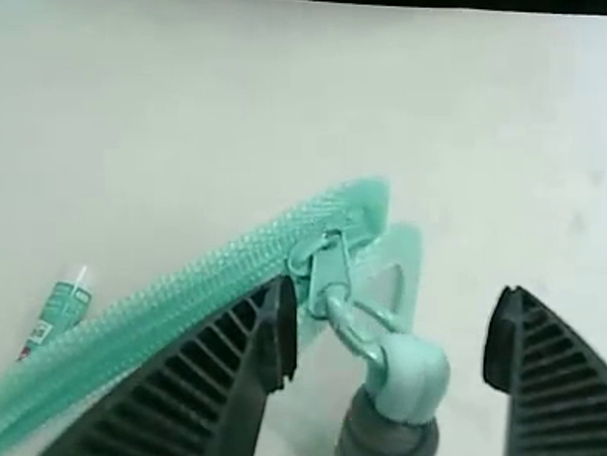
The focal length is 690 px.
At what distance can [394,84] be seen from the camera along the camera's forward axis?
415mm

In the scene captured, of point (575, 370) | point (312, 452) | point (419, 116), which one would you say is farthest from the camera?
point (419, 116)

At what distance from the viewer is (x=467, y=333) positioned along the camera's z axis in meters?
0.335

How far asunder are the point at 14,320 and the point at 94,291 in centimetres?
4.3

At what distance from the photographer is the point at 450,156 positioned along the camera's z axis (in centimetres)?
38.5

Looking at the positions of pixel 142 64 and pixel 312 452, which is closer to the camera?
pixel 312 452

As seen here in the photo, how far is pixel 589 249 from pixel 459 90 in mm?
122

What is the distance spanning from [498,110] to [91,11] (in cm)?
28.4

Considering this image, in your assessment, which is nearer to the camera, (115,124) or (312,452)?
(312,452)

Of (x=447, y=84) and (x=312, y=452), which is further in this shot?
(x=447, y=84)

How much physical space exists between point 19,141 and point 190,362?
0.369 metres

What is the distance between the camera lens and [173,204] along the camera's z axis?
1.299ft

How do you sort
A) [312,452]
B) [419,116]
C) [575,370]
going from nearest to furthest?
[575,370] < [312,452] < [419,116]

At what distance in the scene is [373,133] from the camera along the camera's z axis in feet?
1.313

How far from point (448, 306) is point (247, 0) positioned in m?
0.254

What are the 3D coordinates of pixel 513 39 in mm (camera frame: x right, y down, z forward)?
(129, -116, 418)

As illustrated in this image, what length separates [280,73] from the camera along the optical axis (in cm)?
43.2

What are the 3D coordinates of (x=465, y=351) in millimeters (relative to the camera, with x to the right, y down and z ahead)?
(77, 59, 330)

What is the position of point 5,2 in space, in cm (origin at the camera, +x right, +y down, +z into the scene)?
(-21.0, -15.9, 50.1)

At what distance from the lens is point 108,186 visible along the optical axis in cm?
40.9

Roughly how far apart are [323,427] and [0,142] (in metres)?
0.267

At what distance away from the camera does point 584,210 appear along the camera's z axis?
1.170 feet

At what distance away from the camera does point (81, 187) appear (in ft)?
1.348
